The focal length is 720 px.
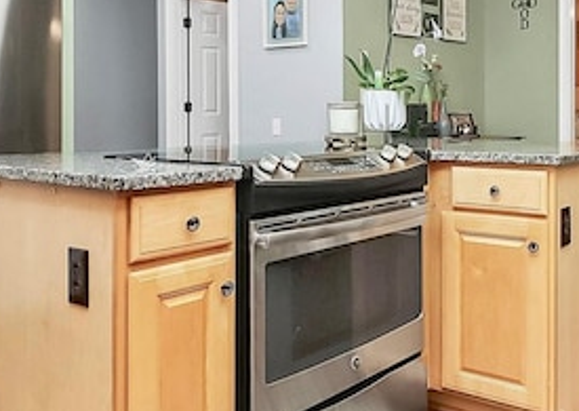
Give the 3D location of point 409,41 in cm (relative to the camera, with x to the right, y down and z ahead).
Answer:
(90, -123, 519)

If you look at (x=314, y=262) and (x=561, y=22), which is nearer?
(x=314, y=262)

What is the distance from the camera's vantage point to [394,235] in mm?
2136

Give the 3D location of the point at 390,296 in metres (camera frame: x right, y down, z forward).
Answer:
(0.31, 0.27, 2.17)

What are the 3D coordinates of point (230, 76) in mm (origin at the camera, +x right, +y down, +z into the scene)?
(-426, -968, 5365)

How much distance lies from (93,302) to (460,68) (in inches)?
189

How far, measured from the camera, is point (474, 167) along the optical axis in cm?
225

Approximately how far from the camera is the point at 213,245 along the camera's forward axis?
1654 mm

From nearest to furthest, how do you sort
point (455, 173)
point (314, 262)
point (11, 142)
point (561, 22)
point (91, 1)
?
point (314, 262) < point (455, 173) < point (11, 142) < point (561, 22) < point (91, 1)

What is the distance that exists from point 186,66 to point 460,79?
2268mm

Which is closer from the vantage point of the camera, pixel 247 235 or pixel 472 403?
pixel 247 235

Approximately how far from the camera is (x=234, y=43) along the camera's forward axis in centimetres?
531

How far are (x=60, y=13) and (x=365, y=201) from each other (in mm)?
2301

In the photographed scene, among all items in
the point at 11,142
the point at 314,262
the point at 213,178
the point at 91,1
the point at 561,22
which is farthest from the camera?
the point at 91,1

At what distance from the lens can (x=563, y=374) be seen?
7.13 ft

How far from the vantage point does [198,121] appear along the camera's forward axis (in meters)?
6.10

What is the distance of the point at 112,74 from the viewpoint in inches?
272

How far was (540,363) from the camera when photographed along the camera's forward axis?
85.1 inches

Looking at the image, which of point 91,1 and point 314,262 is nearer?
point 314,262

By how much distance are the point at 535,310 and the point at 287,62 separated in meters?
3.23

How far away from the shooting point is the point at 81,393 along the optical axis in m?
1.61

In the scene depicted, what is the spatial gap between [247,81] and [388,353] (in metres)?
3.43

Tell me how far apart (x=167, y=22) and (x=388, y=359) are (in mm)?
4280
